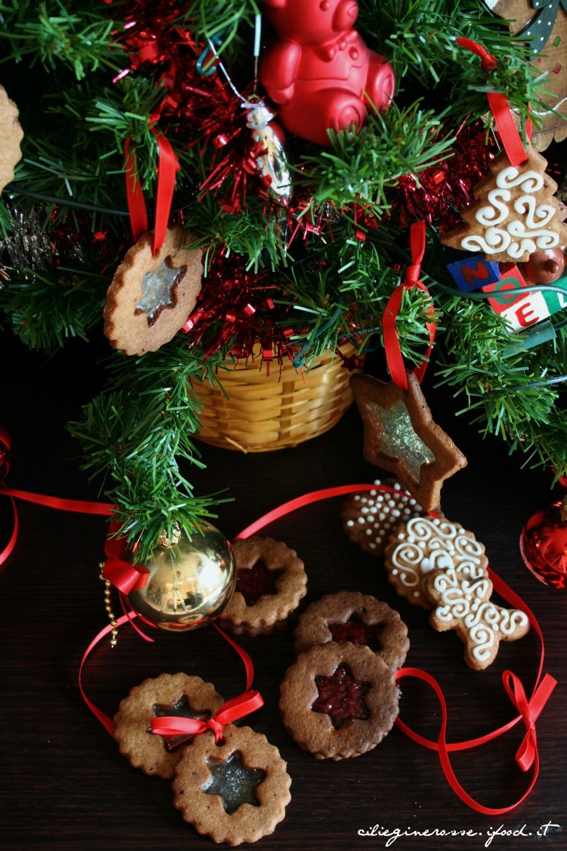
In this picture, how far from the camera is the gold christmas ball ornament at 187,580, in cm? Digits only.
62.1
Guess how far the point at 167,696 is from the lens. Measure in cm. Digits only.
64.5
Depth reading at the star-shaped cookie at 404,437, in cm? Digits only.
64.3
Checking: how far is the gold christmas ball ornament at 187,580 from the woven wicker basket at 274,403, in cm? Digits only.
12.9
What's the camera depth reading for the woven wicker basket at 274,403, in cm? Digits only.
69.9
